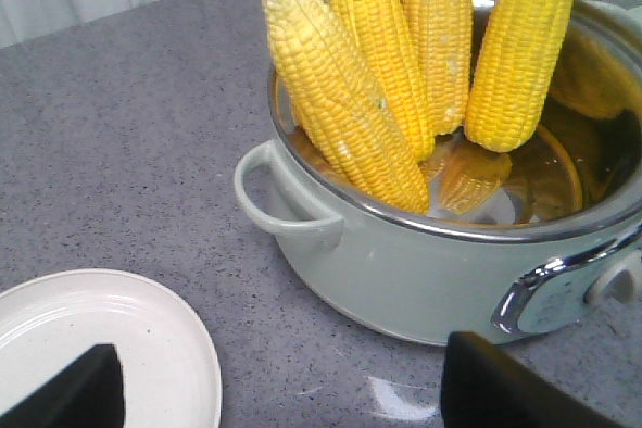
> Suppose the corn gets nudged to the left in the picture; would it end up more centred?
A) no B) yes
B
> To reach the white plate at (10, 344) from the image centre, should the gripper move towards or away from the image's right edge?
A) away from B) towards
A
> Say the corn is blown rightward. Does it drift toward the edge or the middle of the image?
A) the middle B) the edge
B
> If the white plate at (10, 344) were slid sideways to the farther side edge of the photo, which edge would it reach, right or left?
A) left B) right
B
